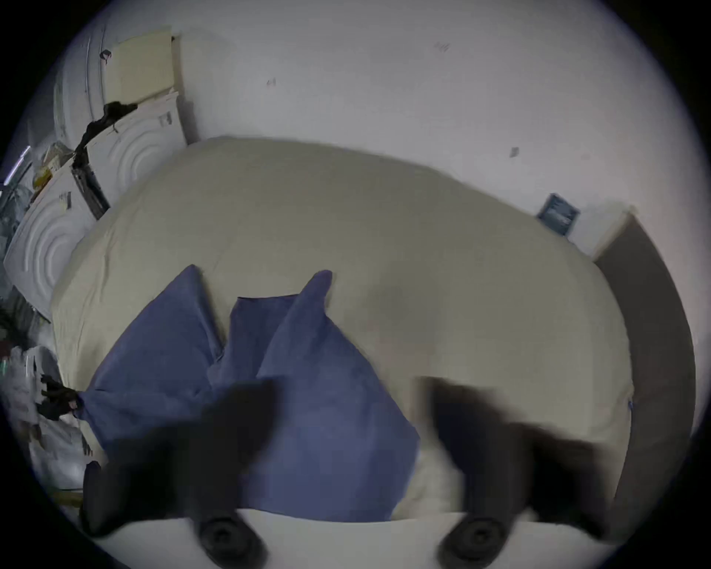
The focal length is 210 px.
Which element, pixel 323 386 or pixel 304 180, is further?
pixel 304 180

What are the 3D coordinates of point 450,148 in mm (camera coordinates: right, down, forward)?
(339, -487, 601)

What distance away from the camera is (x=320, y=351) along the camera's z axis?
25.1 cm

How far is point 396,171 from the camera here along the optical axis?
0.60 m

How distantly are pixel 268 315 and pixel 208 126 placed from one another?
1.33m

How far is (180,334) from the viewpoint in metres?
0.24

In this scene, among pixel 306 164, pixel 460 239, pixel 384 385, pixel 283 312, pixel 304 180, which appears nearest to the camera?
pixel 384 385

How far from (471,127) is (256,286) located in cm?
79.5

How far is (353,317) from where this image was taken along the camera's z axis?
29.1cm

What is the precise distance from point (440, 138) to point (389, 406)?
0.80m

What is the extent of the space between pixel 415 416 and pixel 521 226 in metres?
0.65

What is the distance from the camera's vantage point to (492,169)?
1.930ft

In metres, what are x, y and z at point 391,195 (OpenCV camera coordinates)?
(0.091, -0.226, 0.496)

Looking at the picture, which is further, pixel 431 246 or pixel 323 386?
pixel 431 246

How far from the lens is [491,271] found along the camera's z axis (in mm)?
374

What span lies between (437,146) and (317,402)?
0.82 meters

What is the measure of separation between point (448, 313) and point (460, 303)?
3.4 centimetres

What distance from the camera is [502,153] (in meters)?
0.53

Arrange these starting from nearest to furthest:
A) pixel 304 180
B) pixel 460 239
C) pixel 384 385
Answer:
pixel 384 385
pixel 460 239
pixel 304 180

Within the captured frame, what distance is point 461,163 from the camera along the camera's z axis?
0.63 meters

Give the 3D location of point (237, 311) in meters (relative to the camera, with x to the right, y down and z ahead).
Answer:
(-0.165, 0.037, 0.265)

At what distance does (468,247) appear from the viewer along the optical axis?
0.41 m

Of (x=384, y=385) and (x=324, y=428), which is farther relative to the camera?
(x=384, y=385)
